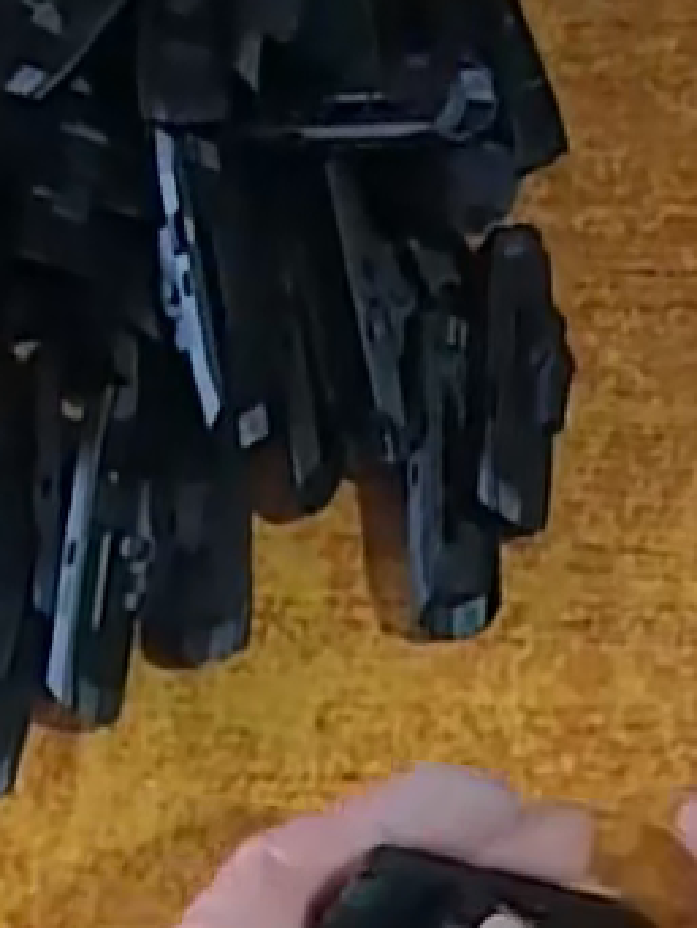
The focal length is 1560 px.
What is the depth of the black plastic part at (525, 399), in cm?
36.3
